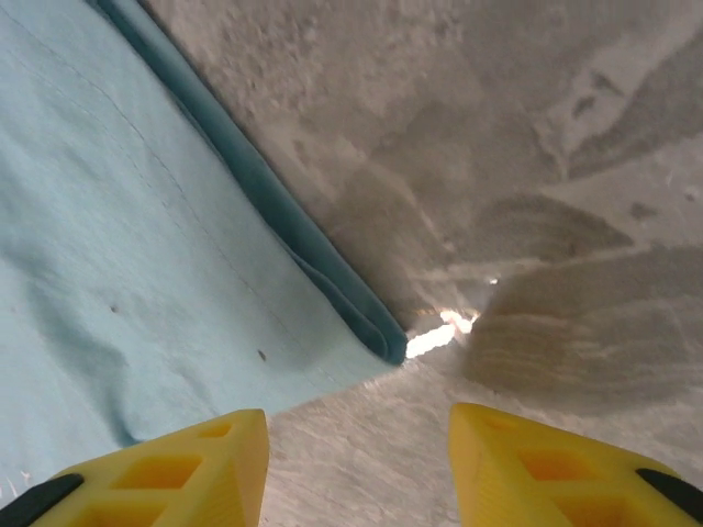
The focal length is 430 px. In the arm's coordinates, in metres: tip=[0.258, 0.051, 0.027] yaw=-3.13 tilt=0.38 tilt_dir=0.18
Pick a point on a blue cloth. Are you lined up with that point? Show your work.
Blue cloth: at (159, 312)
Where the gripper would land: (381, 376)
Error right in the image ≈ -0.068 m
Error up in the image ≈ 0.004 m
Image right, in the arm's axes = (cos(yaw), sin(yaw)) = (cos(-3.13), sin(-3.13)) = (-1.000, -0.012)
Image up, in the arm's axes = (-sin(yaw), cos(yaw)) = (0.012, -1.000)
Move = error right × image right + error up × image up = -0.068 × (-1.000, -0.012) + 0.004 × (0.012, -1.000) = (0.068, -0.003) m
New position = tip + move = (0.258, 0.051) + (0.068, -0.003) = (0.326, 0.048) m
Length of the move = √(0.068² + (-0.003)²) = 0.068 m
Lined up (within 0.02 m)? 0.068 ≥ 0.02, so no
